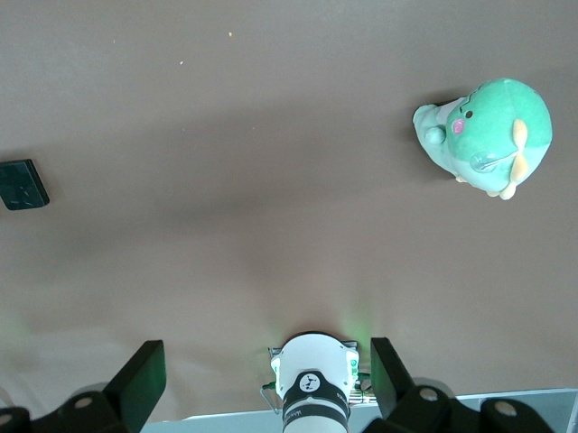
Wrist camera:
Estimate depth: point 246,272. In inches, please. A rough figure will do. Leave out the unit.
26

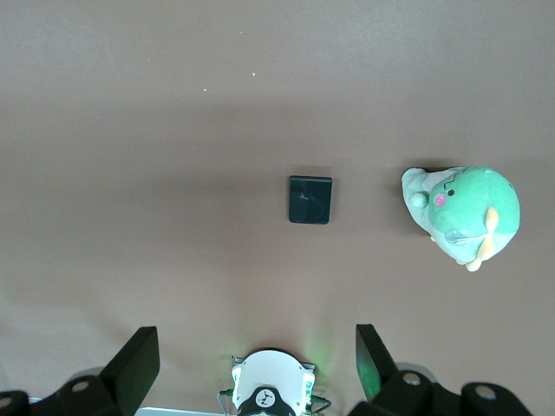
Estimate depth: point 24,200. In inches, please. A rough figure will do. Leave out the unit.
26

